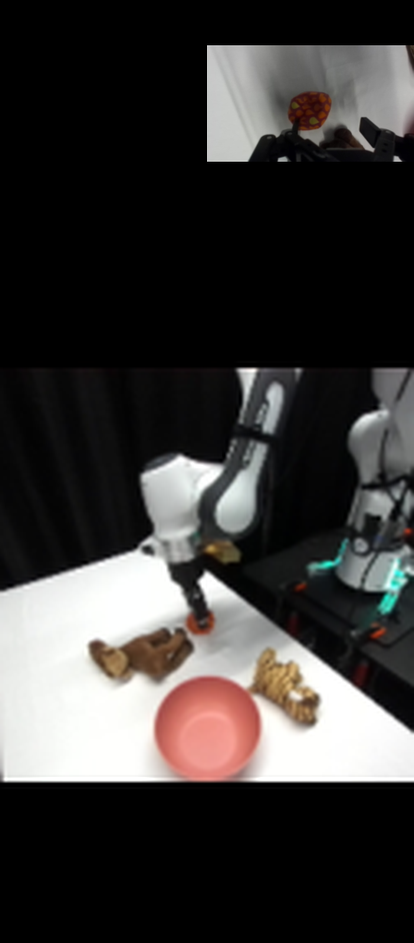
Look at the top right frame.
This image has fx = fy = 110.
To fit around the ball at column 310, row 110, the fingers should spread 6 centimetres.
